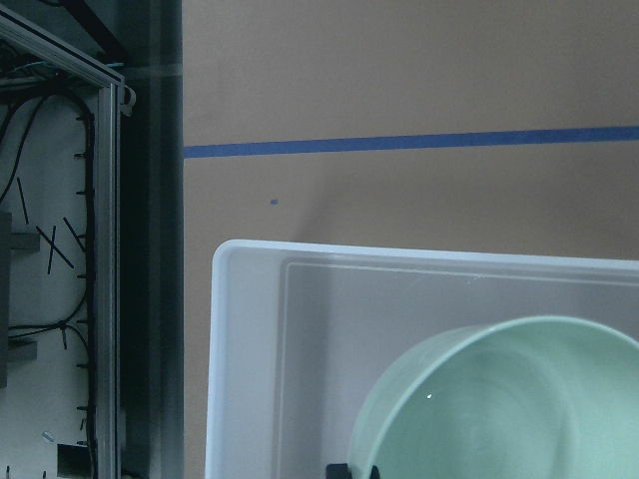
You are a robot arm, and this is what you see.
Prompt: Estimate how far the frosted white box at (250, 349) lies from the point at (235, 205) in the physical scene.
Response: roughly 11.8 centimeters

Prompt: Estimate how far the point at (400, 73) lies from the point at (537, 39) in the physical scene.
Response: roughly 9.9 centimeters

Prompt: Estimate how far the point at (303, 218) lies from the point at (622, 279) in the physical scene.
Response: roughly 23.2 centimeters

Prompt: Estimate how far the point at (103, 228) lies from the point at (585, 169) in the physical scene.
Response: roughly 117.9 centimeters

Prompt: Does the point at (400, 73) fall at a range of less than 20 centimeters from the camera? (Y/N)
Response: N

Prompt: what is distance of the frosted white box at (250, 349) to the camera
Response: roughly 37.2 centimeters

